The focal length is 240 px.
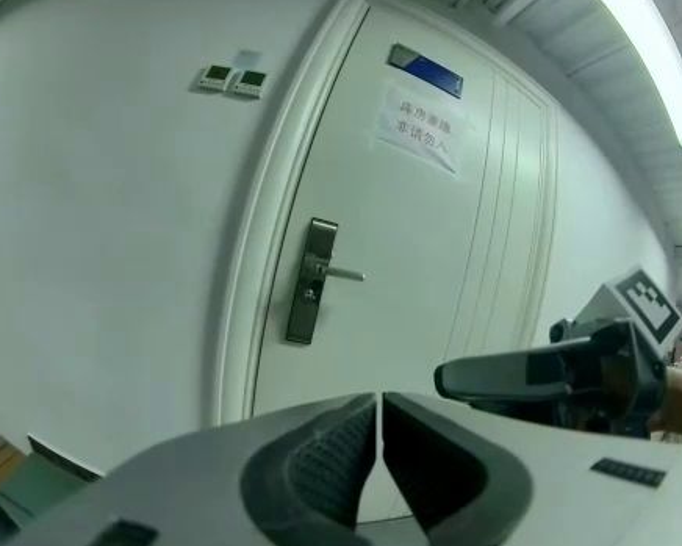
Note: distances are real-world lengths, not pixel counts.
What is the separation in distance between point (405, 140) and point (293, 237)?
44.5 cm

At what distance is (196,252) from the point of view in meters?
0.573

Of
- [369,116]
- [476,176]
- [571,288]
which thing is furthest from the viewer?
[571,288]

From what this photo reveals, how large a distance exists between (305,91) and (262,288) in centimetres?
56.0

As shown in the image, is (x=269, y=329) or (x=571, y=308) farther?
(x=571, y=308)

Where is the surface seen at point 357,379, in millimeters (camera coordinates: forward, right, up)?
(662, 43, -316)

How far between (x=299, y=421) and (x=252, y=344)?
59.5 cm

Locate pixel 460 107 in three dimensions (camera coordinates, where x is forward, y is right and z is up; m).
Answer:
(0.674, 0.405, 0.600)

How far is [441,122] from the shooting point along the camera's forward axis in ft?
2.177

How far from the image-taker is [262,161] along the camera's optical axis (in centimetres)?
56.8

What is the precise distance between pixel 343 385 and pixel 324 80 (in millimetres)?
908

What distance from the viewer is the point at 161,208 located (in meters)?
0.553

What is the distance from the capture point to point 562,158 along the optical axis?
77.7 cm

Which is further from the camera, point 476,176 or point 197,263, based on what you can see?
point 476,176

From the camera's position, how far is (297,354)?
63.0 centimetres

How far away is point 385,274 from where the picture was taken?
0.661 m

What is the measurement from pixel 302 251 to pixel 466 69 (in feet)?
3.071

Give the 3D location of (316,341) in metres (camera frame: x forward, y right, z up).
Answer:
(0.638, -0.069, -0.189)

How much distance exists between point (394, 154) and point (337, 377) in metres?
0.680

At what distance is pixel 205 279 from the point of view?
1.897ft

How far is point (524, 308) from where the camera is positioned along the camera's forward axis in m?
0.764

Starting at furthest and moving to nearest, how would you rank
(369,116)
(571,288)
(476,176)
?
(571,288) → (476,176) → (369,116)

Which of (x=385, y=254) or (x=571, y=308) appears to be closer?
(x=385, y=254)
